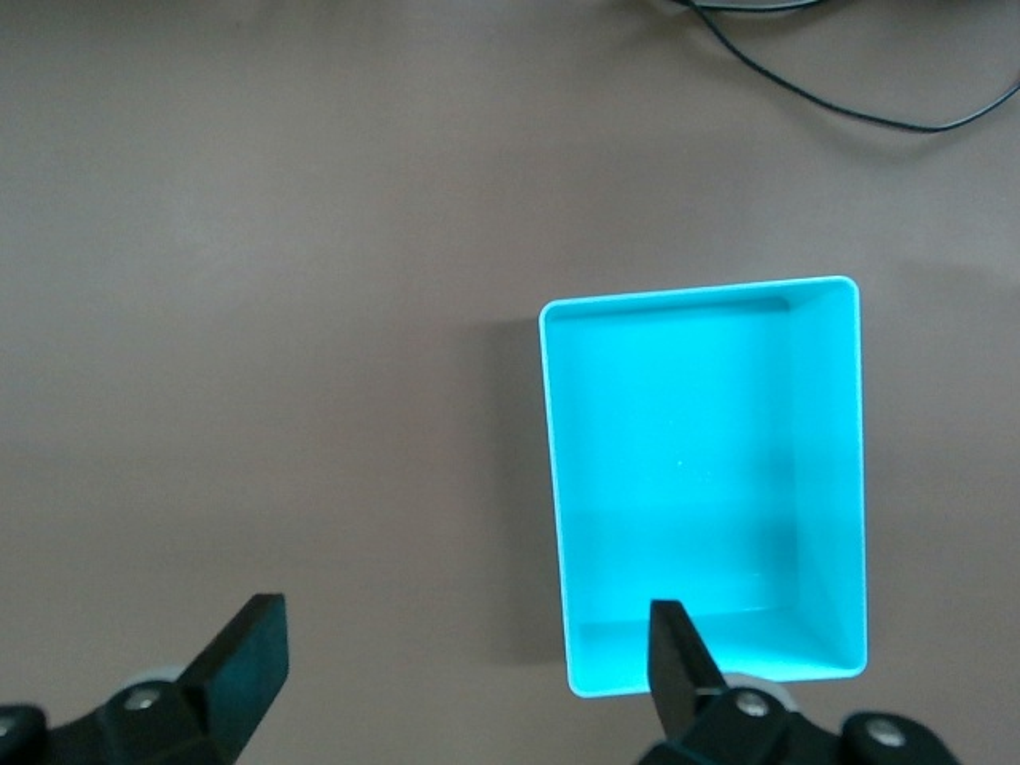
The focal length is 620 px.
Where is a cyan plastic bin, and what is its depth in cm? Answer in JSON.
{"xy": [703, 407], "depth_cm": 57.6}
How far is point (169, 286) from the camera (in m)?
0.573
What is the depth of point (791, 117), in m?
0.550
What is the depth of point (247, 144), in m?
0.558
